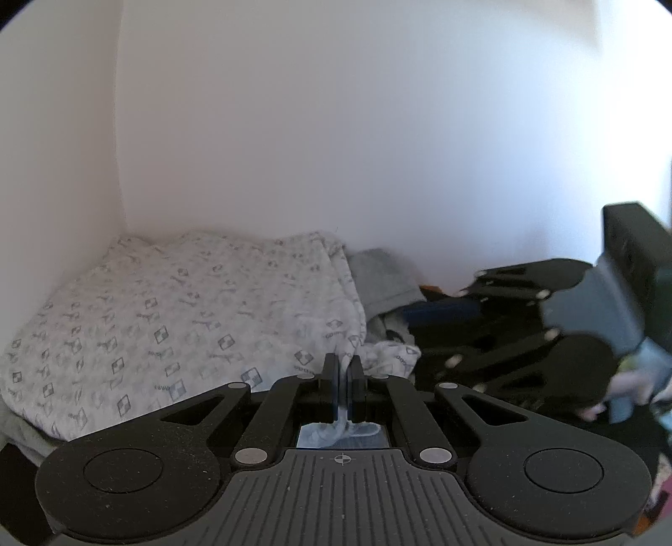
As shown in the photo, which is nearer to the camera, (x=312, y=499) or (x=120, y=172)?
(x=312, y=499)

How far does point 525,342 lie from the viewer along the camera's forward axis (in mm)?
162

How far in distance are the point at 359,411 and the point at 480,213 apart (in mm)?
336

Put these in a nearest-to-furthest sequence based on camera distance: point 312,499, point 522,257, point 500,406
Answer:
point 312,499, point 500,406, point 522,257

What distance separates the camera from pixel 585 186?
32.9 cm

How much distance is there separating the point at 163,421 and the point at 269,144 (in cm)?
32.2

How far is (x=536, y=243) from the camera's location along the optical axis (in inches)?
14.60

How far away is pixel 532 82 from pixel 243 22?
346 millimetres

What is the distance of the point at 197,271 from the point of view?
0.269 m

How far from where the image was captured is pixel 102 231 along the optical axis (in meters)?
0.306

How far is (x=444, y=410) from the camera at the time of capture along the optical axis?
8.1 centimetres

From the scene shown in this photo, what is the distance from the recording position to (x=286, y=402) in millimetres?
84

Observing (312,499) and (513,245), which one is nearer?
(312,499)

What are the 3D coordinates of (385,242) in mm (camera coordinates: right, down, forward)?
(54, -51, 384)

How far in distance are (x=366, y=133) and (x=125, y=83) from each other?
30.8 cm

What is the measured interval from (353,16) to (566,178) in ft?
1.099

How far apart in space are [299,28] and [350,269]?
281mm

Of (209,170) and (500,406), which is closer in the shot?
(500,406)

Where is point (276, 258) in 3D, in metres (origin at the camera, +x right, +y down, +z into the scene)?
(-0.069, -0.027, 0.327)

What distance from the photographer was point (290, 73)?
0.928ft

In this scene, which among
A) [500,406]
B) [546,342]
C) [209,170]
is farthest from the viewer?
[209,170]

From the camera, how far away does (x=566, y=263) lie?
20.1 cm

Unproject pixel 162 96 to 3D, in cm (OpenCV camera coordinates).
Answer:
(-20.9, -21.9, 27.4)
